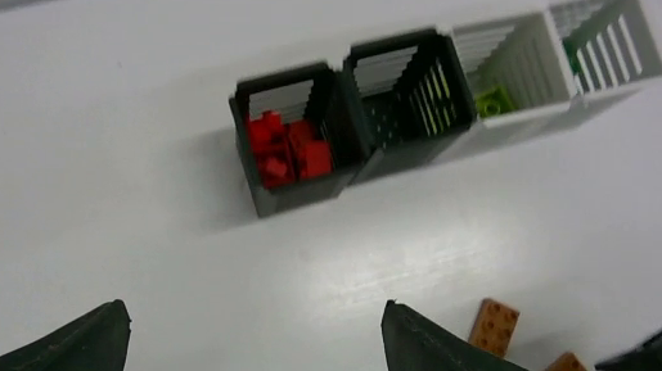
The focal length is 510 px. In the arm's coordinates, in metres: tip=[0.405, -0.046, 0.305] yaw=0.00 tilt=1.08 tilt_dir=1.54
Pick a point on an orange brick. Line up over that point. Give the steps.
Orange brick: at (495, 324)
Going straight down, the gripper lands at: (251, 343)
Gap right in the picture ≈ 0.215 m
Gap up in the picture ≈ 0.014 m
Picture right, in the arm's axes = (cos(yaw), sin(yaw)) = (cos(0.00), sin(0.00)) = (1.000, 0.000)
Picture up, in the arm's axes = (-sin(yaw), cos(yaw)) = (0.000, 1.000)
Move = gap right × picture right + gap up × picture up = 0.215 × (1.000, 0.000) + 0.014 × (0.000, 1.000) = (0.215, 0.014) m
New position = tip + move = (0.405, -0.046) + (0.215, 0.014) = (0.620, -0.032) m
Length of the move = √(0.215² + 0.014²) = 0.215 m
Lined up to begin with (within 0.02 m)? 0.215 ≥ 0.02, so no
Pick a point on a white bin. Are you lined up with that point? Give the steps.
White bin: at (512, 51)
Going straight down, the gripper lands at: (251, 343)
Gap right in the picture ≈ 0.220 m
Gap up in the picture ≈ 0.239 m
Picture right, in the arm's axes = (cos(yaw), sin(yaw)) = (cos(0.00), sin(0.00)) = (1.000, 0.000)
Picture up, in the arm's axes = (-sin(yaw), cos(yaw)) = (0.000, 1.000)
Move = gap right × picture right + gap up × picture up = 0.220 × (1.000, 0.000) + 0.239 × (0.000, 1.000) = (0.220, 0.239) m
New position = tip + move = (0.405, -0.046) + (0.220, 0.239) = (0.625, 0.193) m
Length of the move = √(0.220² + 0.239²) = 0.325 m
Lined up (within 0.02 m)? 0.325 ≥ 0.02, so no
